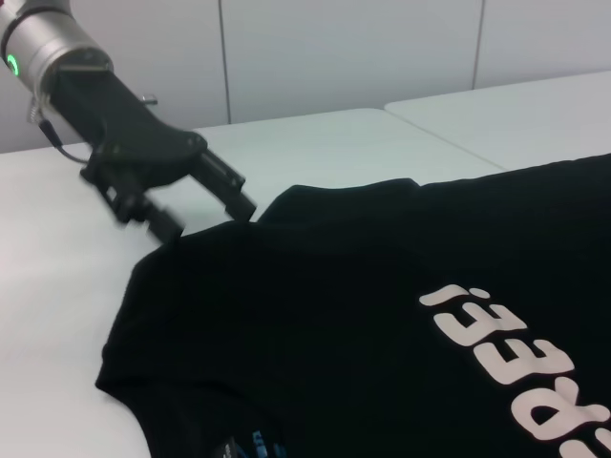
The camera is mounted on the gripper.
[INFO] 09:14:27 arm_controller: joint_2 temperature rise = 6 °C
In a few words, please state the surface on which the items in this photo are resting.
A smooth white tabletop
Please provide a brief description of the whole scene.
A large piece of black fabric, printed with bold pale lettering, lies spread over a smooth white surface. A robotic arm with a dark gripper and a small green light reaches in from the upper left. Plain pale panels stand in the background.
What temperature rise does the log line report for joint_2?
6 °C
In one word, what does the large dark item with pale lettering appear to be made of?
Fabric
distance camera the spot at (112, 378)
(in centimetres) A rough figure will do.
Approximately 34 cm.
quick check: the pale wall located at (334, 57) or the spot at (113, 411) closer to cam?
Should be the spot at (113, 411).
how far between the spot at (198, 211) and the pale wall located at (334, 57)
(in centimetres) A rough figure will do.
It comes to 42 cm.
